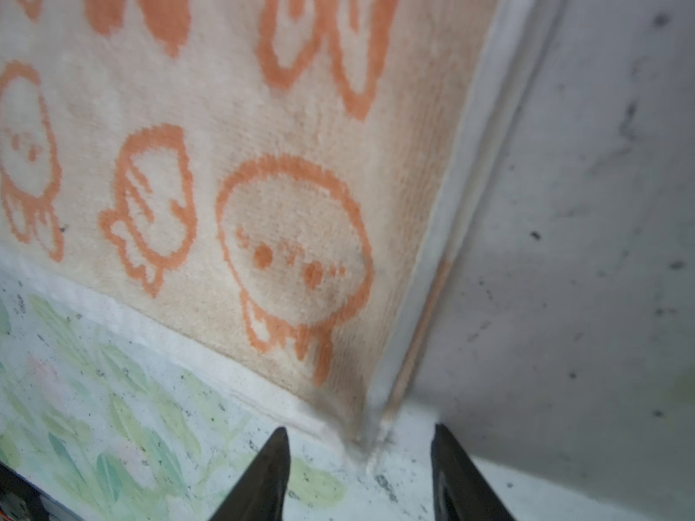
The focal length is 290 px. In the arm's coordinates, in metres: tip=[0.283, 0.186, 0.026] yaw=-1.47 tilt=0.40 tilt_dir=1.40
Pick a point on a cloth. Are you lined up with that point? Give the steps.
Cloth: at (204, 153)
Spot straight below the gripper: (369, 415)
Offset right in the picture ≈ -0.052 m
Offset up in the picture ≈ 0.082 m
Picture right, in the arm's axes = (cos(yaw), sin(yaw)) = (cos(-1.47), sin(-1.47)) = (0.101, -0.995)
Picture up, in the arm's axes = (-sin(yaw), cos(yaw)) = (0.995, 0.101)
Move = offset right × picture right + offset up × picture up = -0.052 × (0.101, -0.995) + 0.082 × (0.995, 0.101) = (0.076, 0.060) m
Target = tip + move = (0.283, 0.186) + (0.076, 0.060) = (0.359, 0.246) m
Distance to move = √(0.076² + 0.060²) = 0.097 m
Lined up (within 0.02 m)? 0.097 ≥ 0.02, so no
